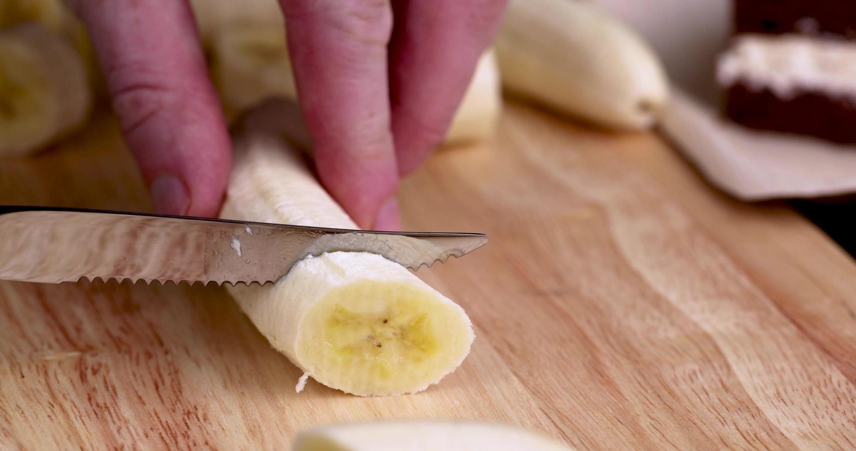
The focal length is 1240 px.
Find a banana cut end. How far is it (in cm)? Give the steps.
Location: (380, 333)
Opposite edges: (301, 321), (469, 347)
Apparent size = sqrt((469 - 301)**2 + (347 - 321)**2) = 170 px
Physical size ~ 3.4 cm
Depth = focal length * physical size / apparent size = 1240 * 3.4 / 170 = 24.8 cm
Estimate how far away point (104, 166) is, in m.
0.356
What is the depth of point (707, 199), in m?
0.361
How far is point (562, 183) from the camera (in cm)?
36.6
